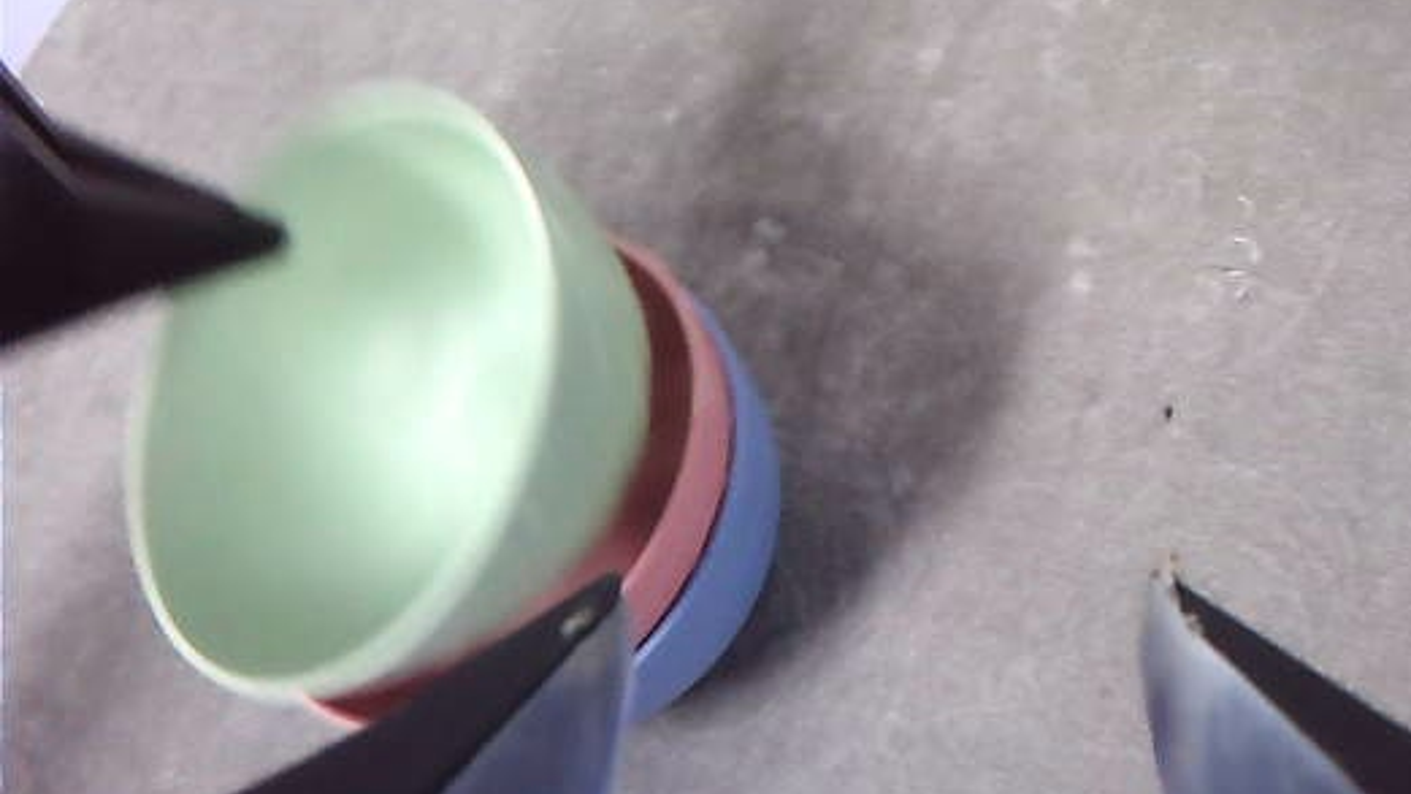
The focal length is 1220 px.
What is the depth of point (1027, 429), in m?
0.378
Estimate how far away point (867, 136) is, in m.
0.459
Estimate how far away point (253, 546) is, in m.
0.298
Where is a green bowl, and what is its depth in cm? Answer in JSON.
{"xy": [369, 402], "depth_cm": 32.3}
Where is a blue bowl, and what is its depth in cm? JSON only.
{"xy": [735, 537], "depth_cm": 31.8}
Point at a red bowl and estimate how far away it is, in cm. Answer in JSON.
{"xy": [689, 459], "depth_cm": 29.1}
